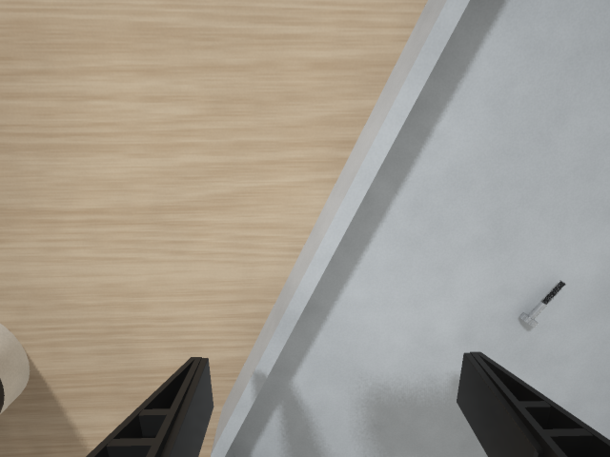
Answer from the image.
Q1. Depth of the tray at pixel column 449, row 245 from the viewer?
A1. 14.4 cm

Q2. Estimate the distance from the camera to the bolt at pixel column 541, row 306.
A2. 15.1 cm

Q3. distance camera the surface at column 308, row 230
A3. 14.3 cm

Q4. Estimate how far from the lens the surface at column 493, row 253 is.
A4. 14.6 cm

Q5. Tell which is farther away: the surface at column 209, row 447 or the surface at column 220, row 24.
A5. the surface at column 209, row 447

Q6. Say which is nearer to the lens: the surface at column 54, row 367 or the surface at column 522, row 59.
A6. the surface at column 522, row 59

